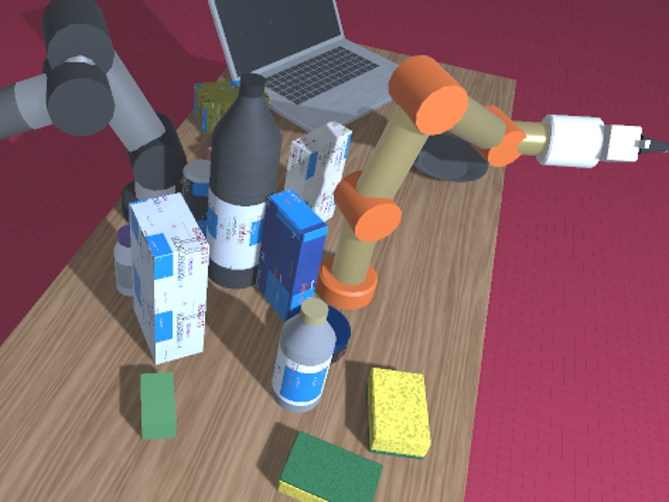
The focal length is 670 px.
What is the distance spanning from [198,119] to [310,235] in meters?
0.519

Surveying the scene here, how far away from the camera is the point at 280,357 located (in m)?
0.777

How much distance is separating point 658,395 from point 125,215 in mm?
1422

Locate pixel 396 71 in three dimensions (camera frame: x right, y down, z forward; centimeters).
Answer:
(7.0, -20.7, 79.2)

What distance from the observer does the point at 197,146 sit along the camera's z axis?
46.81 inches

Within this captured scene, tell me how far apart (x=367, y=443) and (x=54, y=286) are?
470 millimetres

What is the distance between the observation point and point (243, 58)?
1355 mm

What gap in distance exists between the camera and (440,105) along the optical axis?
2.512 ft

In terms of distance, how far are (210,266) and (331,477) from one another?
1.147 feet

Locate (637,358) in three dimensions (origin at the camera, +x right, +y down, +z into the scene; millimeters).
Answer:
(770, 277, 1876)

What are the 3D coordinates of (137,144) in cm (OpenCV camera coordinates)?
(-27.6, -15.0, 91.4)

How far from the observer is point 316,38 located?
59.01 inches

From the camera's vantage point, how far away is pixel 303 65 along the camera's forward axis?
143.8 cm

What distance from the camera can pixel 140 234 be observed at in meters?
0.740

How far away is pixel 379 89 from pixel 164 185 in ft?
2.004

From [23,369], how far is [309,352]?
1.183 ft

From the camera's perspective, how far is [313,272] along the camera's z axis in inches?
34.56

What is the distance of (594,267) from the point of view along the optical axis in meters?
2.117
